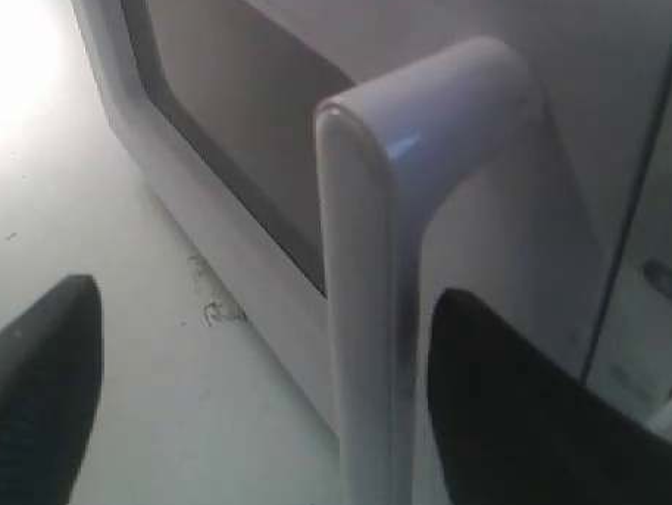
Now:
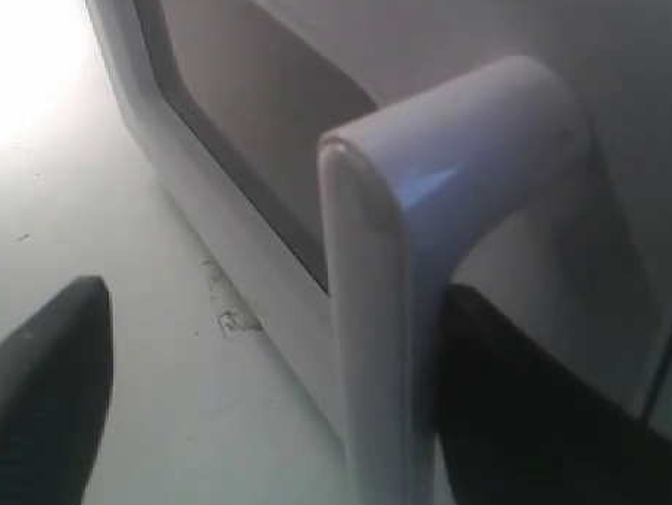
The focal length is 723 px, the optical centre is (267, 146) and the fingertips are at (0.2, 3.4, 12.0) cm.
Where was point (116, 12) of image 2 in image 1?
[103, 18]
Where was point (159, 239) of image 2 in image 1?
[145, 236]
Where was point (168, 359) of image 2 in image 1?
[156, 350]
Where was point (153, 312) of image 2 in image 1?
[141, 306]
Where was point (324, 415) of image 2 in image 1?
[309, 400]
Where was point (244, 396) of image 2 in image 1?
[229, 382]
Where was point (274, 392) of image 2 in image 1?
[258, 378]
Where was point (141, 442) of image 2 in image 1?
[133, 427]
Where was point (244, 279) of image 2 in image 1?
[230, 271]
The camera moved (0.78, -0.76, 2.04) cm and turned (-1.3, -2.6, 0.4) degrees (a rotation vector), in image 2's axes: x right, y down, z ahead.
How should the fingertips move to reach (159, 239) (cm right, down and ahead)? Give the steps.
Same point in image 1: (145, 236)
Lens distortion: small
Without the rotation = (145, 236) rotated by (1.3, 2.6, -0.4) degrees = (179, 220)
Shift in x = 179 - 159 = 20 px
Pixels from centre = 179 - 267 = -88 px
Depth = (focal length * move right - pixels from centre * move ahead) / shift = (723 * 0.78 - (-88) * 2.04) / 20 = (563.94 - (-179.52)) / 20 = 743.46 / 20 = 37.2 cm
Right of the camera = (x - centre x) * depth / focal length = (159 - 267) * 37.2 / 723 = -5.6 cm
Down from the camera = (y - centre y) * depth / focal length = (239 - 146) * 37.2 / 723 = 4.8 cm
Offset = (right, down, depth) - fingertips = (-5.6, 4.8, 37.2) - (0.2, 3.4, 12.0) = (-5.8, 1.4, 25.2) cm
If I closed now, would that point be between the fingertips? no
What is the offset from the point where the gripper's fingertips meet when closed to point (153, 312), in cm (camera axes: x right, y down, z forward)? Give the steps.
Same point in image 1: (141, 306)
Lens distortion: small
Without the rotation = (141, 306) rotated by (1.3, 2.6, -0.4) degrees = (176, 289)
Shift in x = 176 - 153 = 23 px
Pixels from centre = 176 - 267 = -91 px
Depth = (focal length * move right - pixels from centre * move ahead) / shift = (723 * 0.78 - (-91) * 2.04) / 23 = (563.94 - (-185.64)) / 23 = 749.58 / 23 = 32.6 cm
Right of the camera = (x - centre x) * depth / focal length = (153 - 267) * 32.6 / 723 = -5.1 cm
Down from the camera = (y - centre y) * depth / focal length = (312 - 146) * 32.6 / 723 = 7.5 cm
Offset = (right, down, depth) - fingertips = (-5.1, 7.5, 32.6) - (0.2, 3.4, 12.0) = (-5.3, 4.1, 20.6) cm
If I closed now, would that point be between the fingertips? no
